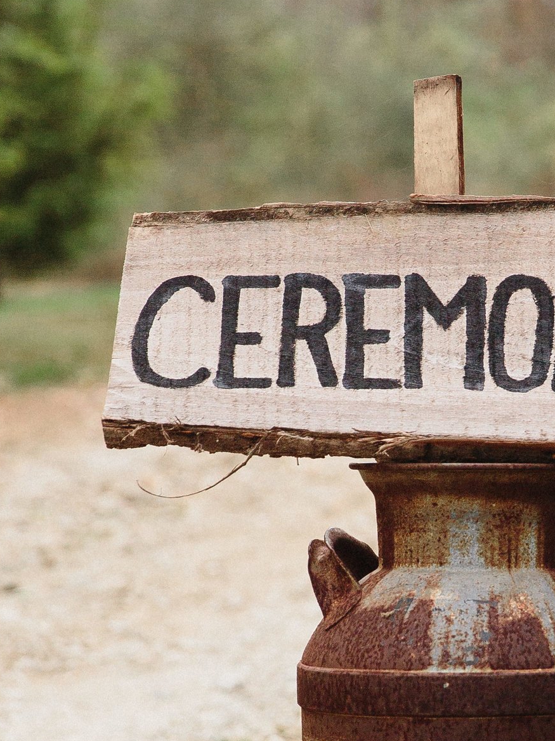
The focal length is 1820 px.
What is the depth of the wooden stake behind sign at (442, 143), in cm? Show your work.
Edges: (438, 76), (438, 197)
True span ≈ 19.9 cm
Apparent span = 197 - 76 = 121 px
Depth = focal length * true span / apparent span = 1820 * 19.9 / 121 = 299.3 cm
